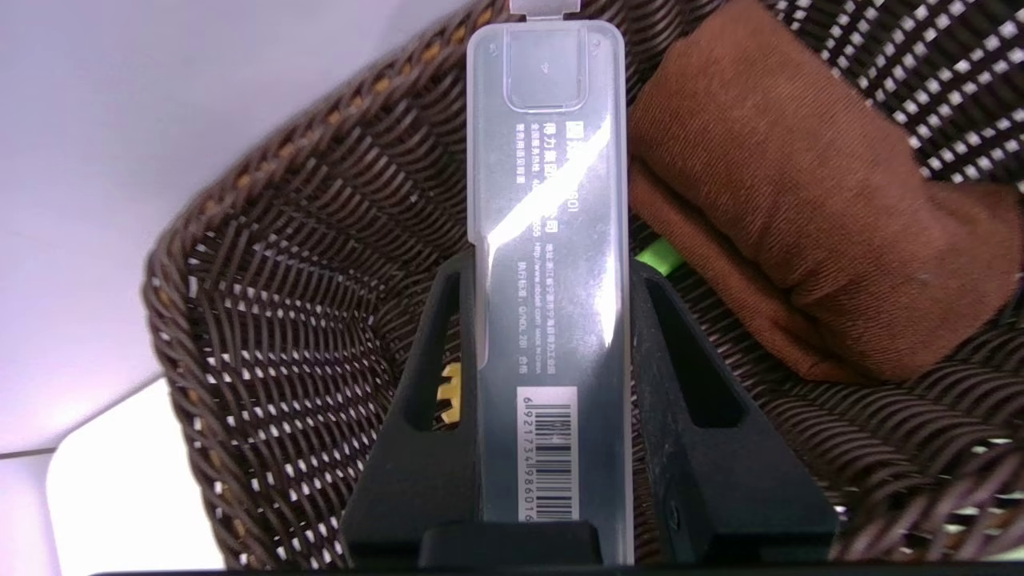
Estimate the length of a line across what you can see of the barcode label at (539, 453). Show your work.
Real size ≈ 1.7 cm
Opposite edges: (518, 454), (578, 453)
Size in the image = √((578 − 518)² + (454 − 453)²) = 60 px
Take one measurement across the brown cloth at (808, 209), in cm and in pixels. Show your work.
Real size ≈ 12.3 cm
Opposite edges: (643, 89), (974, 331)
Size in the image = √((974 − 643)² + (331 − 89)²) = 410 px
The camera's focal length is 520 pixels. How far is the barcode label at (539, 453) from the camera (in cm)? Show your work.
Distance = focal length × real size ÷ size in the image = 520 × 1.7 ÷ 60 = 14.7 cm
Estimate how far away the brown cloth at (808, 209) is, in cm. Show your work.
Distance = focal length × real size ÷ size in the image = 520 × 12.3 ÷ 410 = 15.6 cm
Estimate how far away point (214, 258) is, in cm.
19.3
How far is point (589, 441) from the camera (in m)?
0.148
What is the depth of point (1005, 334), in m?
0.156
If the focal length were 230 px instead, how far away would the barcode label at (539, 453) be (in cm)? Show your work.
Distance = focal length × real size ÷ size in the image = 230 × 1.7 ÷ 60 = 6.5 cm
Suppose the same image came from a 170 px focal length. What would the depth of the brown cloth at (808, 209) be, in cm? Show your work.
Distance = focal length × real size ÷ size in the image = 170 × 12.3 ÷ 410 = 5.1 cm
